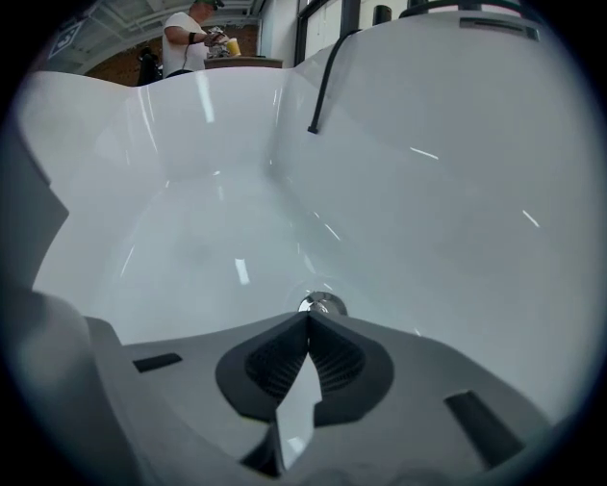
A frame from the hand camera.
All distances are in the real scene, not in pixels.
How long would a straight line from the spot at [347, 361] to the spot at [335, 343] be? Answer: 13 mm
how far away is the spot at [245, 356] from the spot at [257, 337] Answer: 15 mm
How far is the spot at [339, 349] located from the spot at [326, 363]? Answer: 22 mm
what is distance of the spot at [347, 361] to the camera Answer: 65 mm
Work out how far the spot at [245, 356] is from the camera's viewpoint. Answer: 53 mm
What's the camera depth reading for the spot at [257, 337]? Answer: 67 mm
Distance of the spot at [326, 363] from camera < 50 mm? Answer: no
